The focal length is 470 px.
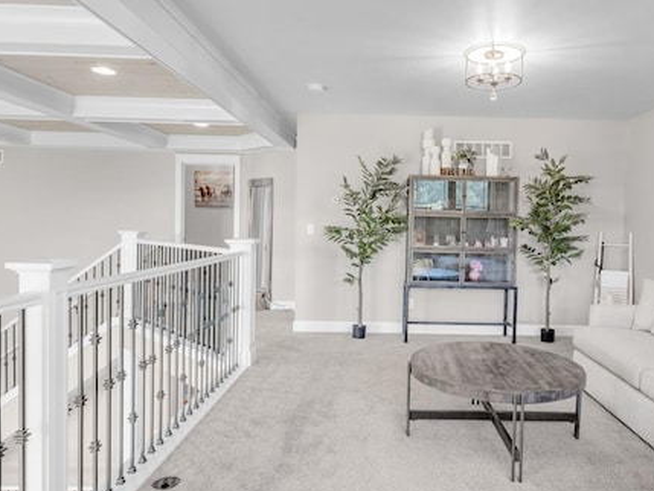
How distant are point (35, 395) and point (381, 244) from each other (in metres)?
3.60

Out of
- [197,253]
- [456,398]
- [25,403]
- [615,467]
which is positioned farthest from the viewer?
[197,253]

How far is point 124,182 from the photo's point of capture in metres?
7.39

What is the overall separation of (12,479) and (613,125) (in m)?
7.71

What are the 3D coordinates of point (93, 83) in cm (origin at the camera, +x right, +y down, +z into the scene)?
(-206, -146, 447)

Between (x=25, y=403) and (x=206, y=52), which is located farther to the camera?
(x=206, y=52)

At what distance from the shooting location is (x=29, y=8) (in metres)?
2.90

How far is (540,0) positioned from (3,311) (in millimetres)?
2758

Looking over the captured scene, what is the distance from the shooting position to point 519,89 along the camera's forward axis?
3.97 meters

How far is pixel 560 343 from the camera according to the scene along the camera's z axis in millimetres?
4748

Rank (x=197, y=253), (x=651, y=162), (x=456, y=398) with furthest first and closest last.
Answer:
(x=197, y=253) → (x=651, y=162) → (x=456, y=398)

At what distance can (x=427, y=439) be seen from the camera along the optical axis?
268 centimetres

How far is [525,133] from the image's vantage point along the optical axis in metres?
5.03

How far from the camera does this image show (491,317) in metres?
5.13

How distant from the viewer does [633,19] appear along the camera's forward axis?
2511 mm

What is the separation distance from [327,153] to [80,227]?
4.22 metres

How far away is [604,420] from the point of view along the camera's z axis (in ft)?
9.34

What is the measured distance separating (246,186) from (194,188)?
1.66m

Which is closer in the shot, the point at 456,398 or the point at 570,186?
the point at 456,398

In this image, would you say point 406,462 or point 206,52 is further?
point 206,52

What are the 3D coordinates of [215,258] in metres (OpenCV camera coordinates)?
(-0.79, 0.09, 3.55)

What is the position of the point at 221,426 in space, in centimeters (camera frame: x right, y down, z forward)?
(-62, 110, 296)

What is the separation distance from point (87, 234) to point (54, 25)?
16.2ft
